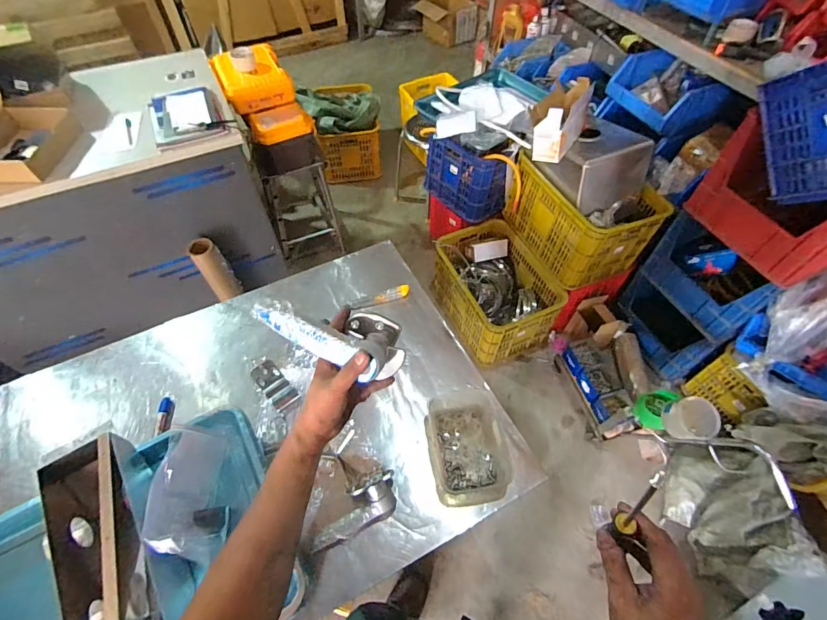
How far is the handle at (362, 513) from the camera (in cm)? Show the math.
Edges: (308, 548), (396, 498)
True size ≈ 18.9 cm
Apparent size = √((396 − 308)² + (548 − 498)²) = 101 px
Focal length ≈ 410 px
Depth = focal length × true size / apparent size = 410 × 18.9 / 101 = 76.7 cm
